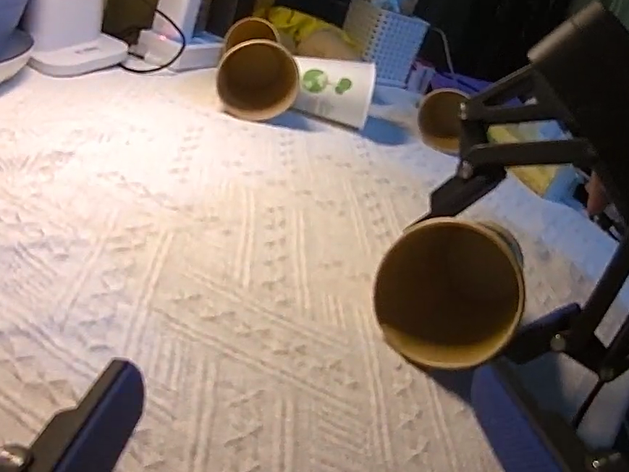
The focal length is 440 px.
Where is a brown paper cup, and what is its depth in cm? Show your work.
Position in the image: (257, 81)
Edges: (216, 80), (299, 80)
Apparent size = 299 − 216 = 83 px
Actual size ≈ 7.3 cm
Depth = focal length × actual size ÷ apparent size = 440 × 7.3 ÷ 83 = 38.7 cm
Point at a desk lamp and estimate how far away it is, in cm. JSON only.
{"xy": [64, 16], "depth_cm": 33.6}
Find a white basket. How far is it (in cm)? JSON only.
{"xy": [389, 38], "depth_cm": 58.7}
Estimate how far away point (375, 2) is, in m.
0.566
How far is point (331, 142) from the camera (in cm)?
39.4
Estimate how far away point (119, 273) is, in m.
0.190
